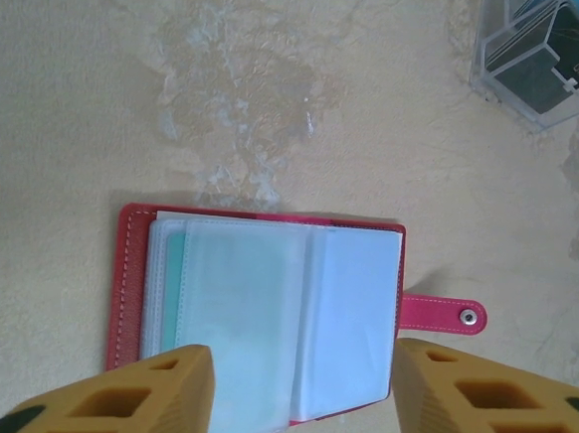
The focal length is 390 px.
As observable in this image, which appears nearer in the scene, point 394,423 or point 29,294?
point 29,294

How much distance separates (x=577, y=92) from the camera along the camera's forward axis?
291 mm

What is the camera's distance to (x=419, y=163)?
242 millimetres

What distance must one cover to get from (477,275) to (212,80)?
0.234 metres

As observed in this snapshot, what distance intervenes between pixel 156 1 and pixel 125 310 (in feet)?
0.389

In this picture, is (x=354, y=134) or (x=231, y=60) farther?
(x=354, y=134)

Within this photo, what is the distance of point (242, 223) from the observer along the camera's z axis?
0.529 feet

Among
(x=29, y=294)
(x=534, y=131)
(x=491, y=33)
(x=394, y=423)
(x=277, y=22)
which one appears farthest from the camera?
(x=534, y=131)

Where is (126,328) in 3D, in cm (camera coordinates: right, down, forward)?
(-6.0, 4.2, 14.4)

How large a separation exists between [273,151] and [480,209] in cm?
18.2

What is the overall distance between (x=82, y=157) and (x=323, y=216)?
0.371 ft

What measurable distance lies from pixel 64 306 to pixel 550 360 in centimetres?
41.7

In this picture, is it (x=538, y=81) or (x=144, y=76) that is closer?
(x=144, y=76)

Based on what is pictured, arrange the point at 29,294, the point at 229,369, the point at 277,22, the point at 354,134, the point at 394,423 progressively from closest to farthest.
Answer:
the point at 29,294, the point at 229,369, the point at 277,22, the point at 354,134, the point at 394,423

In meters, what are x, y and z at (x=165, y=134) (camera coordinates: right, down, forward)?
(-0.049, -0.032, 0.154)

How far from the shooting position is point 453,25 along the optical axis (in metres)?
0.256

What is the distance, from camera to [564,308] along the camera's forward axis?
0.379m

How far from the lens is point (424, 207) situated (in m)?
0.247

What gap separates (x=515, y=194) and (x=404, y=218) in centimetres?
14.0

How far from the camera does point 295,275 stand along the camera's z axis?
0.592 ft

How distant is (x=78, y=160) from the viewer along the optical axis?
0.450 feet

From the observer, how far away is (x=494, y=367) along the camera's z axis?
7.2 cm

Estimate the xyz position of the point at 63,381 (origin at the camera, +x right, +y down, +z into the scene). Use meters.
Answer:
(-0.080, 0.059, 0.138)
